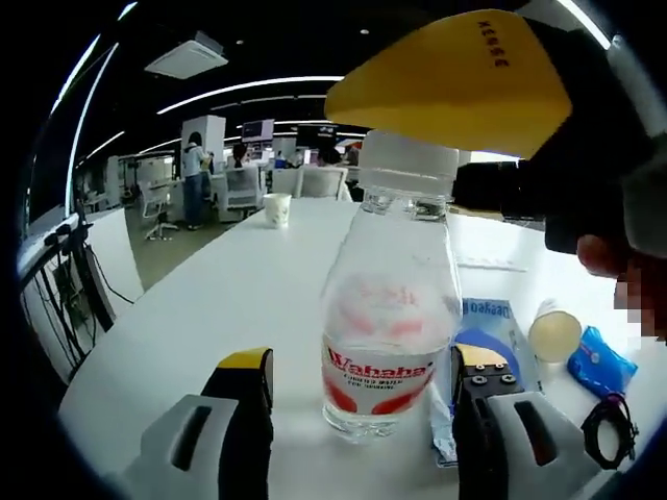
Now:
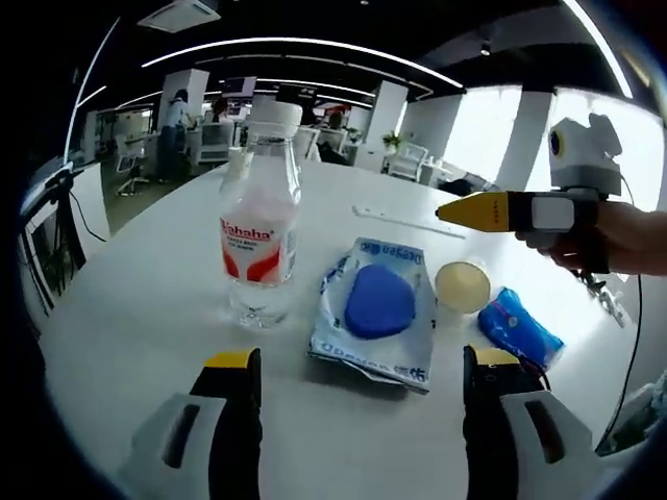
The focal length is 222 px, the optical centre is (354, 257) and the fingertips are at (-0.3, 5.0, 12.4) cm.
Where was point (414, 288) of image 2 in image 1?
[512, 348]
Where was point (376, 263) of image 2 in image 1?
[467, 325]
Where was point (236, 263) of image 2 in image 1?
[352, 400]
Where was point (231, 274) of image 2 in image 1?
[343, 408]
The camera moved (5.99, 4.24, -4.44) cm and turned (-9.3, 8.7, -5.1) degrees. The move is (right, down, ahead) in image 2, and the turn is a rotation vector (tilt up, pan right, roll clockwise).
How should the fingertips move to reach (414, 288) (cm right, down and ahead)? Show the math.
Same point in image 1: (512, 348)
Lens distortion: too large to triangulate
Depth by eye ≈ 26.6 cm
Right of the camera ≈ 7.4 cm
Down from the camera ≈ 3.8 cm
From the fingertips = (right, down, depth) − fingertips = (7.4, 3.8, 26.6) − (-0.3, 5.0, 12.4) = (7.7, -1.2, 14.2) cm
Between the fingers? no
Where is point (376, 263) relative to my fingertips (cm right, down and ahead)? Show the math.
Same point in image 1: (467, 325)
Lens distortion: too large to triangulate
Depth by eye ≈ 29.5 cm
Right of the camera = (x − centre x) × depth / focal length = (376 − 354) × 29.5 / 222 = 2.9 cm
Down from the camera = (y − centre y) × depth / focal length = (263 − 257) × 29.5 / 222 = 0.8 cm
From the fingertips = (right, down, depth) − fingertips = (2.9, 0.8, 29.5) − (-0.3, 5.0, 12.4) = (3.2, -4.2, 17.1) cm
Between the fingers? no
